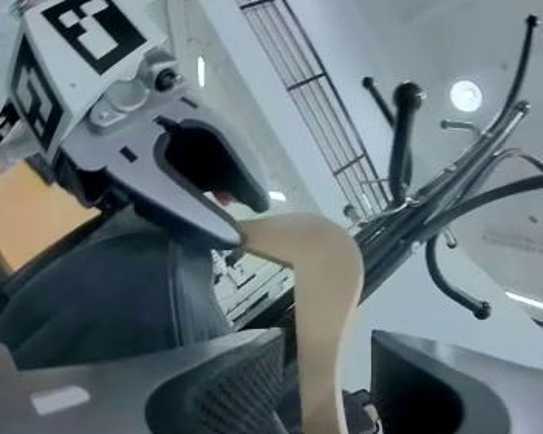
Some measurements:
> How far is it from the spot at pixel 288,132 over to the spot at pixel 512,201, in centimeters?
about 480.2 centimeters
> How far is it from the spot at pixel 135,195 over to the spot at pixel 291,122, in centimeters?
about 379.8 centimeters
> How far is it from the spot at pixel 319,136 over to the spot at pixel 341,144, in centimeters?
about 41.8 centimeters
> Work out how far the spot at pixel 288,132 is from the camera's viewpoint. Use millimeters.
about 3618 millimeters
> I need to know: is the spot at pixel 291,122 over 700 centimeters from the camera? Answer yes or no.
no
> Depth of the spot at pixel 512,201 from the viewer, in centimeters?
about 319.2 centimeters
